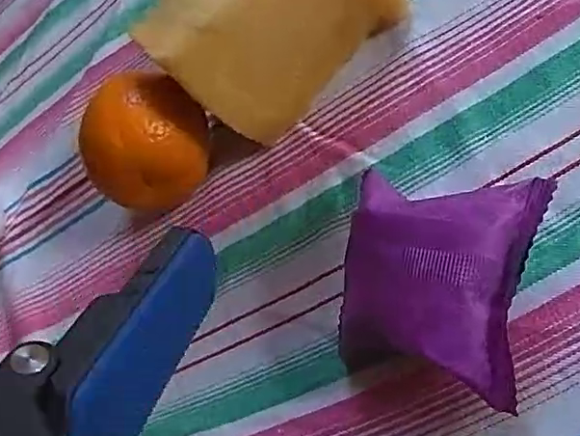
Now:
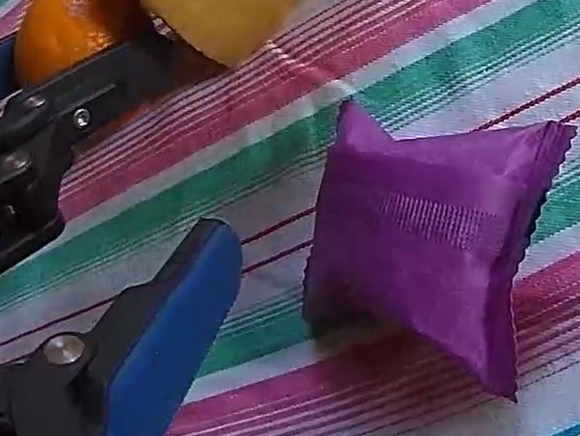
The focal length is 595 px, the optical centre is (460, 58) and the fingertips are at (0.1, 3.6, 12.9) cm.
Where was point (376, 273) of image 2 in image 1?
[394, 315]
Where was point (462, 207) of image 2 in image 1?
[464, 254]
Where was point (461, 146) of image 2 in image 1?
[460, 203]
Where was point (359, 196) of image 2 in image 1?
[379, 250]
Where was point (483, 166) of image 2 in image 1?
[479, 219]
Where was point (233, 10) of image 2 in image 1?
[266, 96]
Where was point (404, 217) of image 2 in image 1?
[416, 265]
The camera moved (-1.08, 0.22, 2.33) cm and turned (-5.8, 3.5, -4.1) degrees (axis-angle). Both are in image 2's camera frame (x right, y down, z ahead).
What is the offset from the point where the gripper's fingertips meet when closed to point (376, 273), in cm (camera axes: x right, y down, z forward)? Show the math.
In image 1: (394, 315)
Lens distortion: too large to triangulate
Estimated depth ≈ 11.3 cm
Right of the camera ≈ -1.7 cm
Down from the camera ≈ 4.3 cm
From the fingertips = (right, down, depth) − fingertips = (-1.7, 4.3, 11.3) − (0.1, 3.6, 12.9) = (-1.8, 0.7, -1.6) cm
Between the fingers? yes
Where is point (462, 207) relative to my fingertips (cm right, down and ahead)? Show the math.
In image 1: (464, 254)
Lens distortion: small
Corrected for the turn = (464, 254) rotated by (5.8, -3.5, 4.1) degrees = (416, 188)
Parallax in x = 416 − 462 = -46 px
Pixels from centre = 416 − 460 = -44 px
Depth = (focal length × move right − pixels from centre × move ahead) ÷ parallax = (595 × (-1.08) − (-44) × 2.33) ÷ (-46) = (-642.6 − (-102.52)) ÷ (-46) = -540.08 ÷ (-46) = 11.7 cm
Right of the camera = (x − centre x) × depth ÷ focal length = (462 − 460) × 11.7 ÷ 595 = 0.0 cm
Down from the camera = (y − centre y) × depth ÷ focal length = (207 − 58) × 11.7 ÷ 595 = 2.9 cm
From the fingertips = (right, down, depth) − fingertips = (0.0, 2.9, 11.7) − (0.1, 3.6, 12.9) = (-0.1, -0.7, -1.2) cm
Between the fingers? yes
